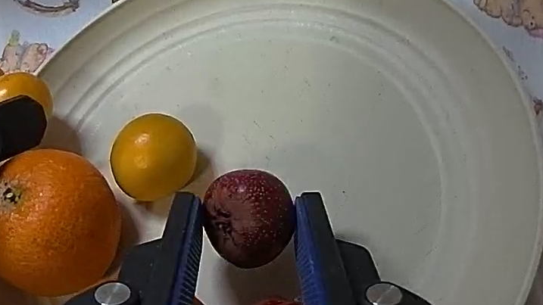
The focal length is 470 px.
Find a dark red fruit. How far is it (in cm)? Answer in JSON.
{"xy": [249, 205], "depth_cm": 11.6}
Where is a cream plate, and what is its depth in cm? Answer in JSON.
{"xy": [338, 76], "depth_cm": 17.1}
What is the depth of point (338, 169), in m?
0.150
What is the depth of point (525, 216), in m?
0.106
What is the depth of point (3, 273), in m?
0.128
